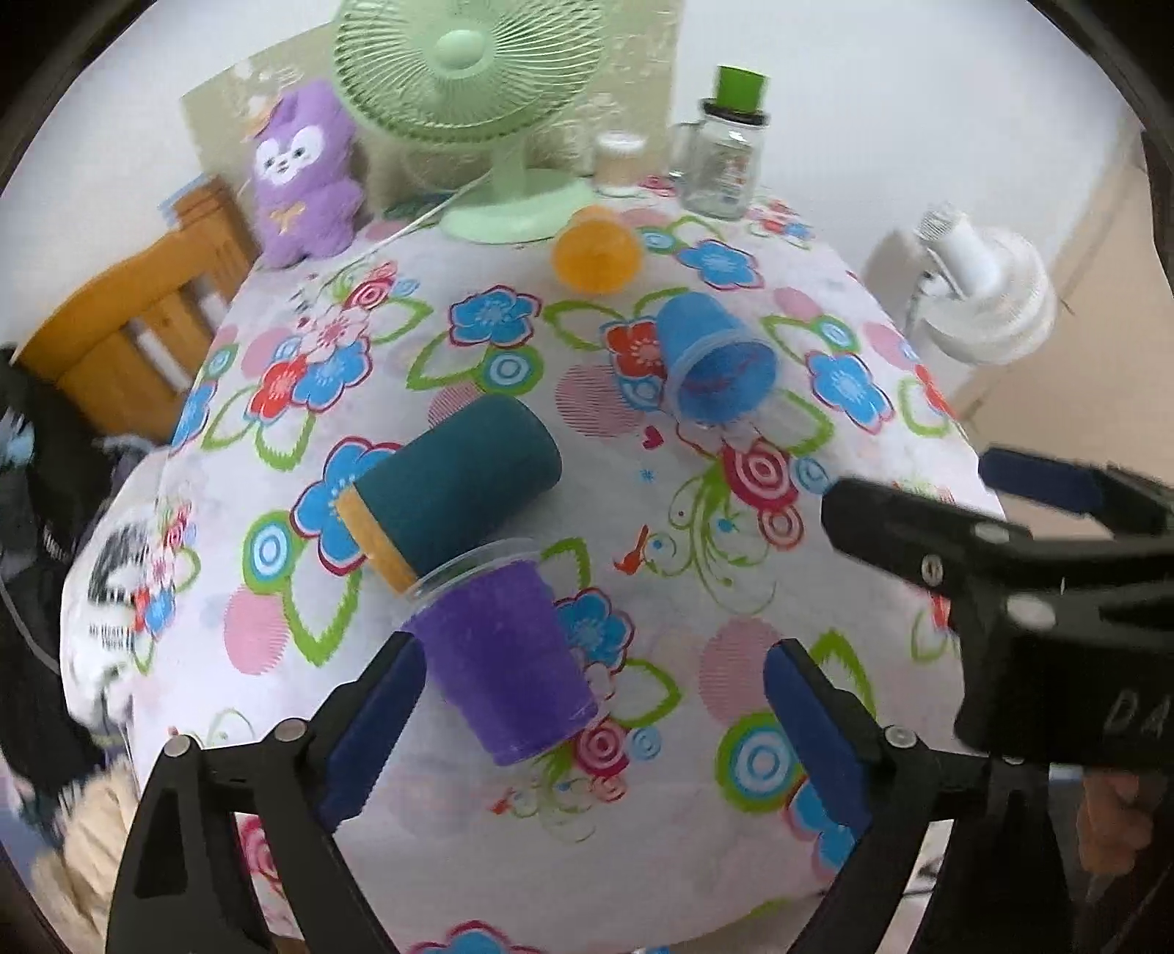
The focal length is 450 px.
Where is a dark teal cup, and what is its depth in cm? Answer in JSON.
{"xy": [459, 492], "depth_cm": 20.7}
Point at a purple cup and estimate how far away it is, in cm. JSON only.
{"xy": [503, 654], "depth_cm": 17.2}
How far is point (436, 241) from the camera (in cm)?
39.2
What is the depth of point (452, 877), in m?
0.166
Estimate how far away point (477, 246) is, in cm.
38.5
